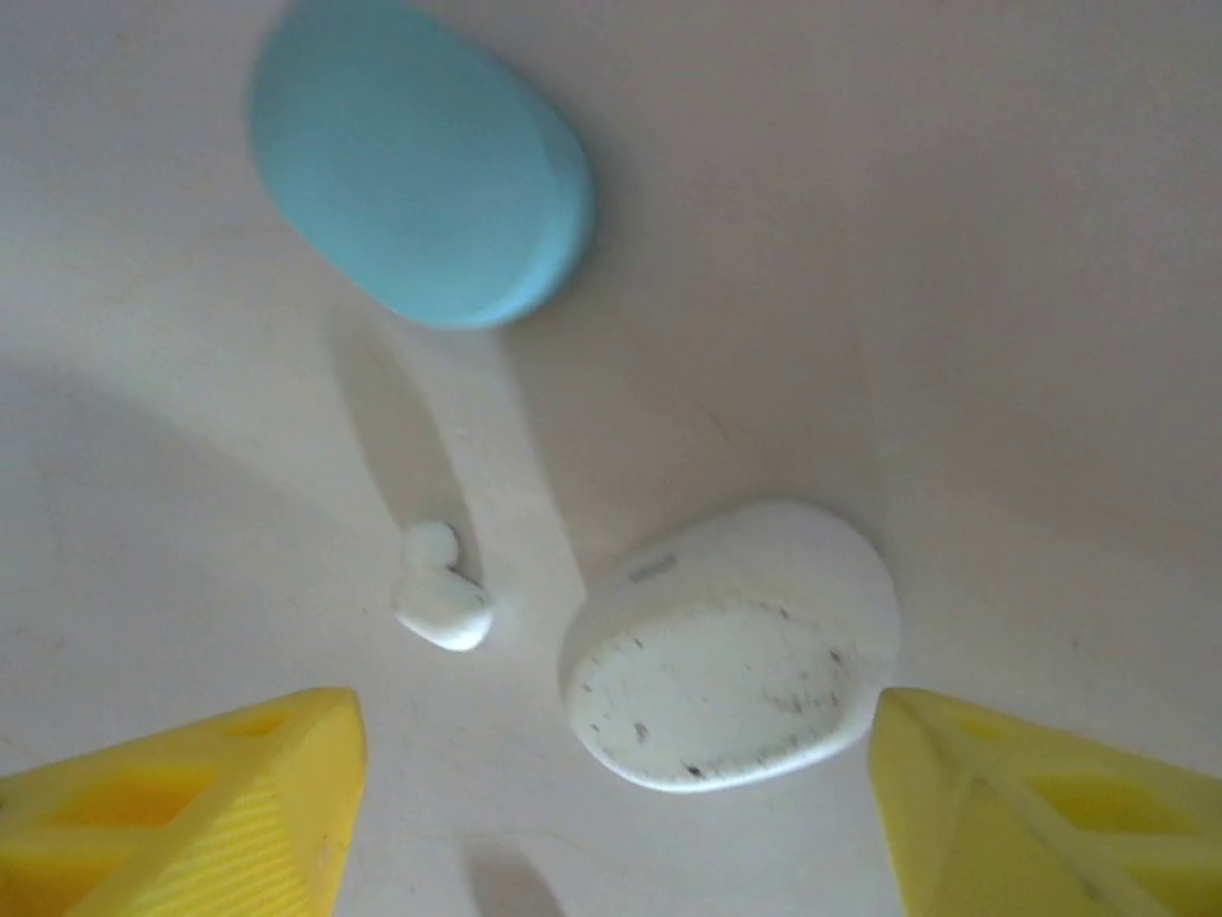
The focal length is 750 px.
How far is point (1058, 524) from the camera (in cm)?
11.8
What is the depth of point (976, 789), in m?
0.068
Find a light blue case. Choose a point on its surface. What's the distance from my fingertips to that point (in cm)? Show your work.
Where the fingertips would meet: at (618, 727), depth ≈ 9.4 cm
Light blue case: at (440, 182), depth ≈ 11.2 cm
Ahead = object depth - fingertip depth = 11.2 - 9.4 = 1.8 cm
Right of the fingertips ≈ -2.6 cm
Down from the fingertips ≈ -7.5 cm
Straight-line distance = √(ahead² + right² + down²) = √(1.8² + (-2.6)² + (-7.5)²) = 8.1 cm
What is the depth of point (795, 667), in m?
0.111
